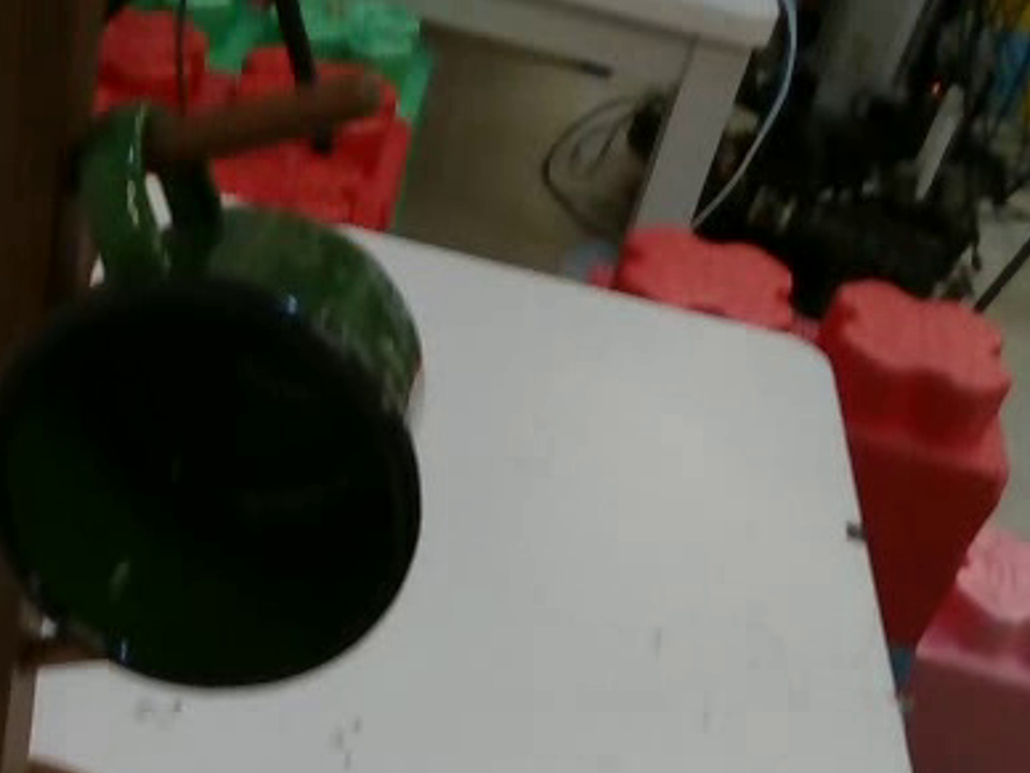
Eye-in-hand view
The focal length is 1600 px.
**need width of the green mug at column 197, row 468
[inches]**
Around 3.1 inches

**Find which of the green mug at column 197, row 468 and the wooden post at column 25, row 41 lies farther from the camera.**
The green mug

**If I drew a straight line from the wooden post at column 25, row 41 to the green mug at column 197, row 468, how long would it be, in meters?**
Around 0.115 meters

